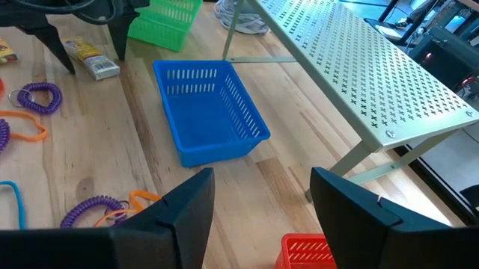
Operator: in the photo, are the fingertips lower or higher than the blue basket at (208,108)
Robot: lower
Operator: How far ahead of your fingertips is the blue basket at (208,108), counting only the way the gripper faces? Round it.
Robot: ~27 centimetres
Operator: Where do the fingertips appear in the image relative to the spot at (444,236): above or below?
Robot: above
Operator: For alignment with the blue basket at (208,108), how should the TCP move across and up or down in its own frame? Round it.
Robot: 7 centimetres left, 4 centimetres down
